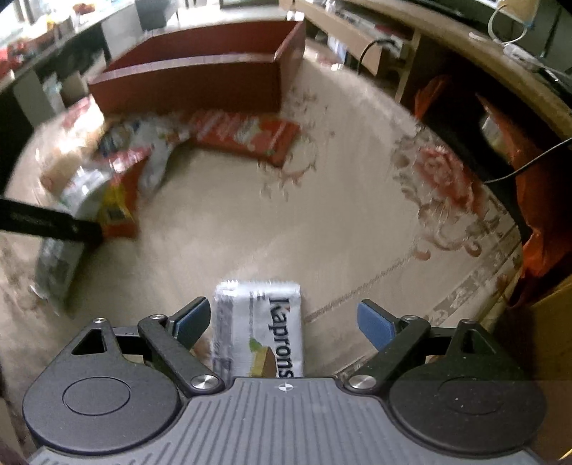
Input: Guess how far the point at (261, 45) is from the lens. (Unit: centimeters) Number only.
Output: 33.3
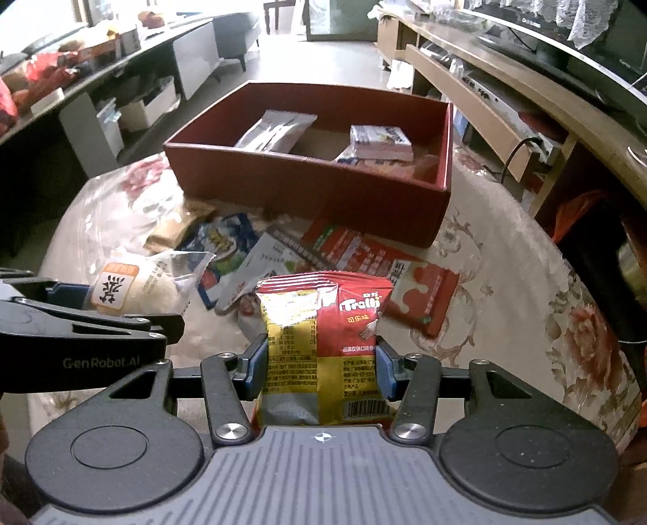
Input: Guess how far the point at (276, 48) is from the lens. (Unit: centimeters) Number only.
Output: 185.1
